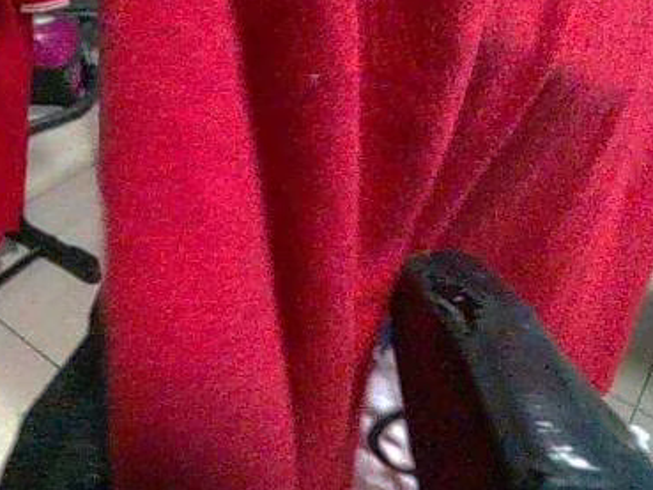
Q1. Any idea how far the point at x=524, y=409 is from the point at x=439, y=319 in centimetres?
A1. 1.5 cm

Q2. Distance from camera: which is greater, the point at x=595, y=61 or the point at x=439, y=319?
A. the point at x=439, y=319
B. the point at x=595, y=61
A2. B.

Q3. Quick one: depth of the point at x=94, y=428?
A. 6.4 cm
B. 10.9 cm
C. 18.8 cm
A3. A.

Q4. Is the point at x=524, y=409 less than 5 cm out from the lens?
A. Yes
B. No
A4. B.

Q5. Now determine: the point at x=599, y=260 or the point at x=473, y=153, which is farther from the camera?
A. the point at x=599, y=260
B. the point at x=473, y=153
A5. A.

Q6. Depth reading at the point at x=471, y=36?
A. 5.1 cm
B. 8.2 cm
A6. B.

